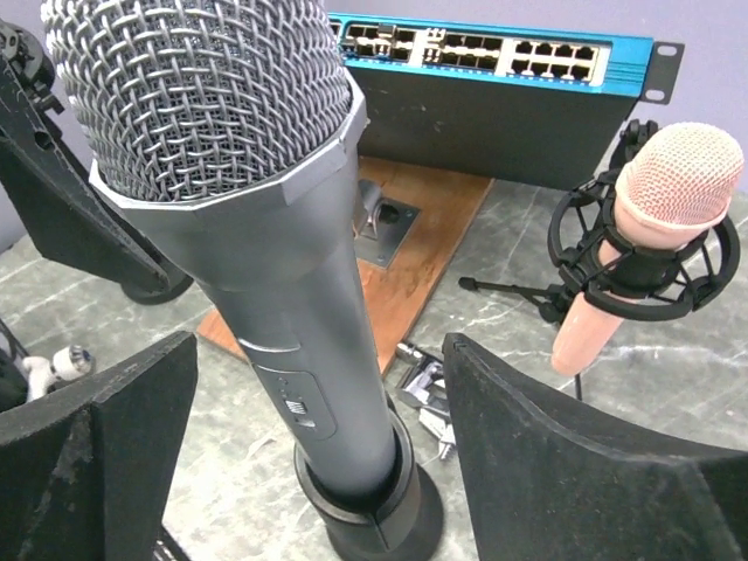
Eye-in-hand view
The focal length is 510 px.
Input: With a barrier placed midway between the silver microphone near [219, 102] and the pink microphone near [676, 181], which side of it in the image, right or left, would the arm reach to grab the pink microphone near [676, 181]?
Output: right
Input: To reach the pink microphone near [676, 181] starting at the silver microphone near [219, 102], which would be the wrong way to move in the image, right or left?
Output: left
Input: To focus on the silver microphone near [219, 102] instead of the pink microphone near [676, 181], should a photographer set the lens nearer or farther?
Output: nearer
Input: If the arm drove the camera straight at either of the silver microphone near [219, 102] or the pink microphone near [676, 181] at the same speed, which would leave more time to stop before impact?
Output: the pink microphone
